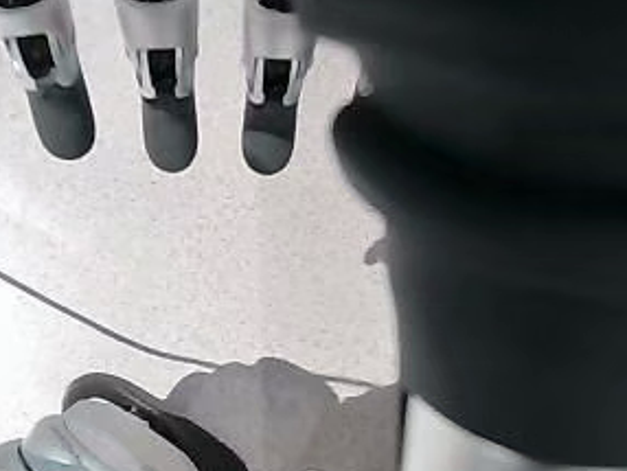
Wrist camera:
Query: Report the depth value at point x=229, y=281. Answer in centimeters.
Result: About 64.5 centimeters
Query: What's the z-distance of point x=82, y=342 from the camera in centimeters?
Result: About 59.0 centimeters
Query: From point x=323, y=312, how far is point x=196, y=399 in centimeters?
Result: About 15.1 centimeters
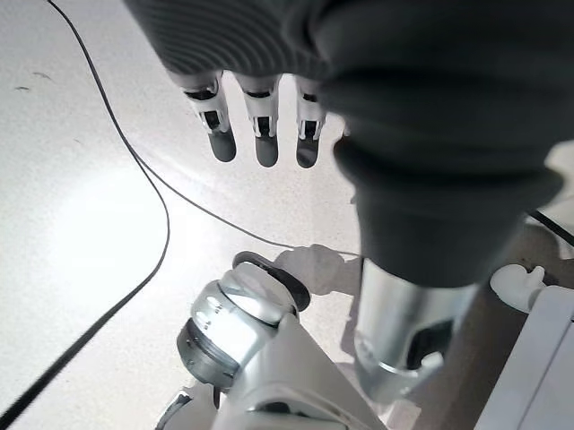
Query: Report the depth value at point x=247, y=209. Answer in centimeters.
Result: About 63.3 centimeters
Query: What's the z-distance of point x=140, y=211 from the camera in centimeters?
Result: About 60.2 centimeters
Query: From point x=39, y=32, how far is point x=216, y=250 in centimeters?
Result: About 60.2 centimeters
